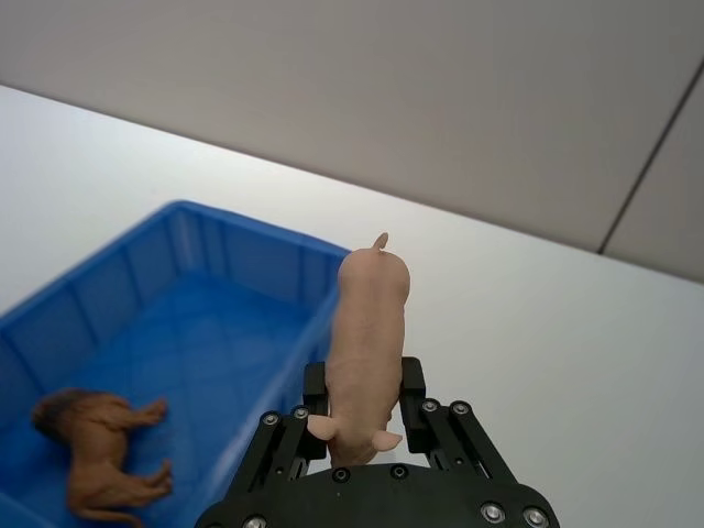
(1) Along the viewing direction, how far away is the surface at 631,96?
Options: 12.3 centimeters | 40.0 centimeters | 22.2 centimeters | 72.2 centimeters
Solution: 40.0 centimeters
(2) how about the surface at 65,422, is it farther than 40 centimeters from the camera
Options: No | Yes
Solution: No
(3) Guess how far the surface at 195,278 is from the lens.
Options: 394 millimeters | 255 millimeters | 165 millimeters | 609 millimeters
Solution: 394 millimeters
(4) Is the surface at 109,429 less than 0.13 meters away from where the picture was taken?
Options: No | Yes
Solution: No
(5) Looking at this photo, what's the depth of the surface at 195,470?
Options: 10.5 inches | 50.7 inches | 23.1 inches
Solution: 10.5 inches
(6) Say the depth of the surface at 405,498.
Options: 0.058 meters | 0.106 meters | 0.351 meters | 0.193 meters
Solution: 0.106 meters
